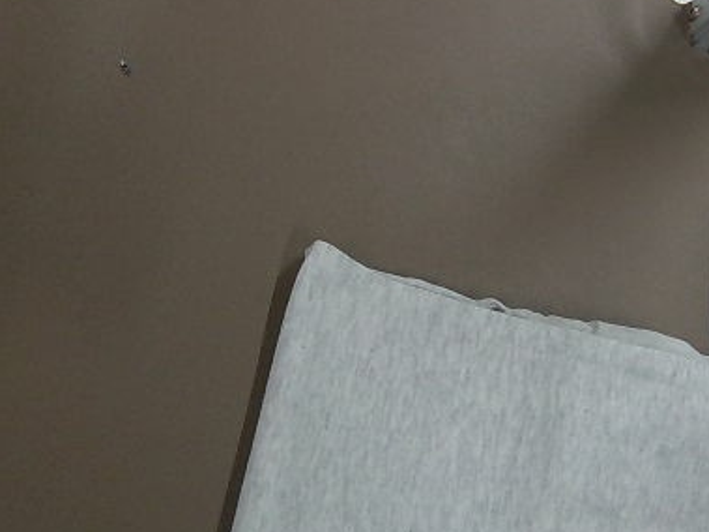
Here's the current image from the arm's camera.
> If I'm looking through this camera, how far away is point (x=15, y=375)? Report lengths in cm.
31.0 centimeters
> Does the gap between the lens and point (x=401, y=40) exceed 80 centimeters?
no
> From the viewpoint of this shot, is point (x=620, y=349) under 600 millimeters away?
yes
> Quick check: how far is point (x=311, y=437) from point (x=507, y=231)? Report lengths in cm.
13.5 centimeters
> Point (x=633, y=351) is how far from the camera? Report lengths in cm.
39.8 centimeters
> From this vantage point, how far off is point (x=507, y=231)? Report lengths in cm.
39.9 centimeters
